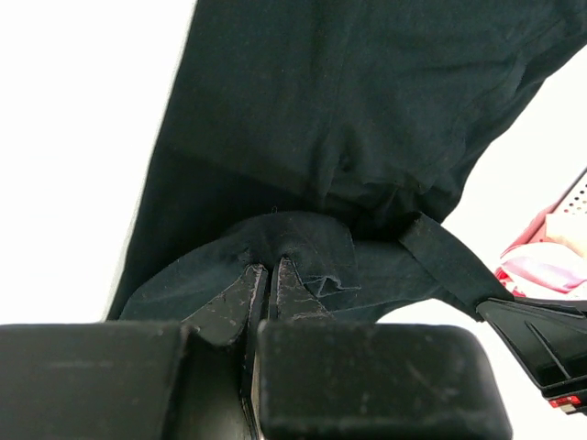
what is distance of the surface at [415, 91] to the camera
(in centimeters)
=> It's 24.1 cm away.
Is it the surface at [409, 227] or the surface at [195, 262] that's closer to the camera?
=> The closer one is the surface at [195, 262].
What is the range offset of the surface at [437, 243] behind the surface at [194, 153], in centimeters?
=> Roughly 7.7 cm.
